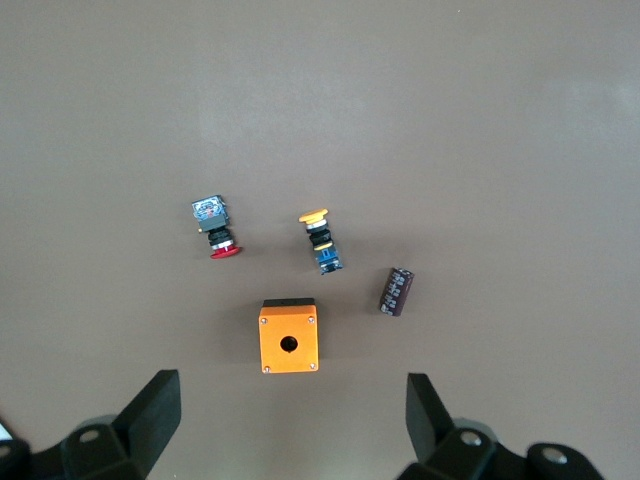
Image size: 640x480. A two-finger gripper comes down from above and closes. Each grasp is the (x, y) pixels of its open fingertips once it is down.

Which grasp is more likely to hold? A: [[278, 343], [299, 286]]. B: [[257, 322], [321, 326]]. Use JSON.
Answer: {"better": "B", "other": "finger_hits_object"}

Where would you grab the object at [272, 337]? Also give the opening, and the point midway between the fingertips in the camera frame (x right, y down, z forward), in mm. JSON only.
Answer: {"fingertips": [[255, 335], [323, 332]], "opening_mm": 90, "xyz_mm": [-44, 123, 516]}

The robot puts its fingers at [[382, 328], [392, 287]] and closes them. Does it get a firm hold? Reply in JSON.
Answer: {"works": false, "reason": "finger_hits_object"}

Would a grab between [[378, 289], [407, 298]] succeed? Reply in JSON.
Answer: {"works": true}

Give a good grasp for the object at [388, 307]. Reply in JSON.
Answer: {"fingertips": [[378, 284], [410, 294]]}

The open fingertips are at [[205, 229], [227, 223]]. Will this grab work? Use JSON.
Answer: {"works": false, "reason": "too_narrow"}

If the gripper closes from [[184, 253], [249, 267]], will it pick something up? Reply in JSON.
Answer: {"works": false, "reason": "slips"}

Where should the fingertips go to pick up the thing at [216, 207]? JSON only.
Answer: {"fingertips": [[194, 232], [238, 220]]}

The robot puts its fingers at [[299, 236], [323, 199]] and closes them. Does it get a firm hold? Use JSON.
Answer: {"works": true}

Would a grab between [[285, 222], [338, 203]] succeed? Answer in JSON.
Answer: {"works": true}

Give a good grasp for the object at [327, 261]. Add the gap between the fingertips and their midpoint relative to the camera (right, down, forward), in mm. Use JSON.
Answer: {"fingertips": [[304, 246], [338, 233]], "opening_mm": 49, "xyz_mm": [-1, -2, 518]}

